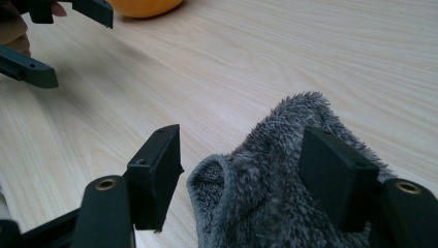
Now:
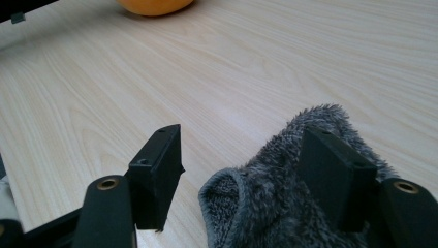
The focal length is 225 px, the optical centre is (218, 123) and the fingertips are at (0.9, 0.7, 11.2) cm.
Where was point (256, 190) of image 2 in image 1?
[241, 174]
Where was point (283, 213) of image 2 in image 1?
[269, 196]
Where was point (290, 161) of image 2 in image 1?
[274, 146]
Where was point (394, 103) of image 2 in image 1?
[374, 91]
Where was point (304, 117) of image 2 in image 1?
[286, 104]
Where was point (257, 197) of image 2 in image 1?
[242, 181]
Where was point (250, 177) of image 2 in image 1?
[235, 162]
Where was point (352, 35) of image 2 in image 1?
[335, 30]
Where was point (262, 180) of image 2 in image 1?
[248, 165]
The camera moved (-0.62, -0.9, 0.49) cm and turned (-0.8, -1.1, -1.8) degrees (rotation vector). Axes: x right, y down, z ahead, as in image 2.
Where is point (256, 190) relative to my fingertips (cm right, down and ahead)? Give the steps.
Match in image 1: (241, 174)
Lens distortion: small
Without the rotation = (241, 174) rotated by (0.8, 1.1, 1.8) degrees = (244, 172)
Shift in y = 172 − 190 = -18 px
Pixels from centre = 172 − 123 = 49 px
Depth = (focal length × move down − pixels from centre × move ahead) ÷ shift = (225 × (-0.9) − 49 × 0.49) ÷ (-18) = (-202.5 − 24.01) ÷ (-18) = -226.51 ÷ (-18) = 12.6 cm
Right of the camera = (x − centre x) × depth ÷ focal length = (256 − 218) × 12.6 ÷ 225 = 2.1 cm
Down from the camera = (y − centre y) × depth ÷ focal length = (190 − 123) × 12.6 ÷ 225 = 3.8 cm
Offset = (right, down, depth) − fingertips = (2.1, 3.8, 12.6) − (0.9, 0.7, 11.2) = (1.2, 3.1, 1.4) cm
If I closed now, would that point be between the fingertips? no
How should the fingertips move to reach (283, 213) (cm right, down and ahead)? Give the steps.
Match in image 1: (269, 196)
Lens distortion: small
Without the rotation = (269, 196) rotated by (0.8, 1.1, 1.8) degrees = (271, 194)
Shift in y = 194 − 213 = -19 px
Pixels from centre = 194 − 123 = 71 px
Depth = (focal length × move down − pixels from centre × move ahead) ÷ shift = (225 × (-0.9) − 71 × 0.49) ÷ (-19) = (-202.5 − 34.79) ÷ (-19) = -237.29 ÷ (-19) = 12.5 cm
Right of the camera = (x − centre x) × depth ÷ focal length = (283 − 218) × 12.5 ÷ 225 = 3.6 cm
Down from the camera = (y − centre y) × depth ÷ focal length = (213 − 123) × 12.5 ÷ 225 = 5.0 cm
Offset = (right, down, depth) − fingertips = (3.6, 5.0, 12.5) − (0.9, 0.7, 11.2) = (2.7, 4.3, 1.3) cm
If I closed now, would that point be between the fingertips? no
